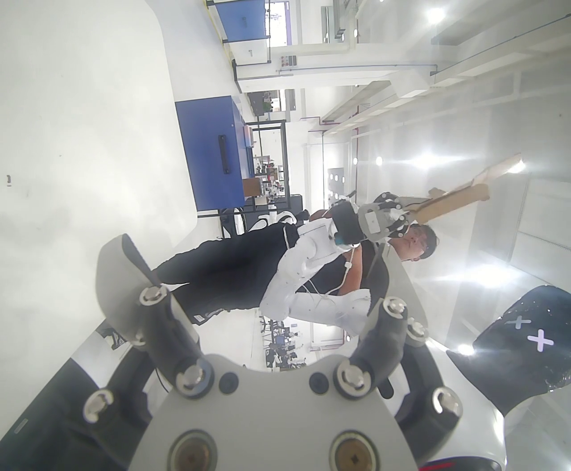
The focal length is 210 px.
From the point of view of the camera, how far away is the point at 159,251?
0.477 meters

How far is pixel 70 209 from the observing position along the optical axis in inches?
10.41

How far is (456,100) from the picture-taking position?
12.541ft

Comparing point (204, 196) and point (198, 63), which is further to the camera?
point (198, 63)

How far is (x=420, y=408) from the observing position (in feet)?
0.211

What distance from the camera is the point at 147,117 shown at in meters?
0.467

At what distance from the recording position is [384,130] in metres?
5.922

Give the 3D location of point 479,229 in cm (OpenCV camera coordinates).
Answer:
(386.8, -10.1, 388.0)

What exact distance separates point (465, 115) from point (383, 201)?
5153 millimetres

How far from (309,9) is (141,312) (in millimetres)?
7631

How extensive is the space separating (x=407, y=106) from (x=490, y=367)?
6.374 meters

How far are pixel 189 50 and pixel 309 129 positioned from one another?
17.771 ft

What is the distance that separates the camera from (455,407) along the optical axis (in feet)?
0.200

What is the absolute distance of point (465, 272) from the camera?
164.91 inches

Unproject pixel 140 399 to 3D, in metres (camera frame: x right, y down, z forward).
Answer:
(-0.048, 0.058, 0.071)

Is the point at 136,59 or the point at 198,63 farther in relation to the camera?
the point at 198,63

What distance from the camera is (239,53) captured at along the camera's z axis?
16.273 feet

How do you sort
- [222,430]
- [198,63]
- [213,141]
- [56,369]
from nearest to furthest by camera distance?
[222,430] < [56,369] < [213,141] < [198,63]

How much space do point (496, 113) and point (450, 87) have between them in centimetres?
116.7

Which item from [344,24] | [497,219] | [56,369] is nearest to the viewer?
[56,369]

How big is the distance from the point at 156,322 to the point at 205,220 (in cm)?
300.8

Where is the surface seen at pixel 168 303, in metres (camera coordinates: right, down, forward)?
(-0.042, 0.026, 0.080)
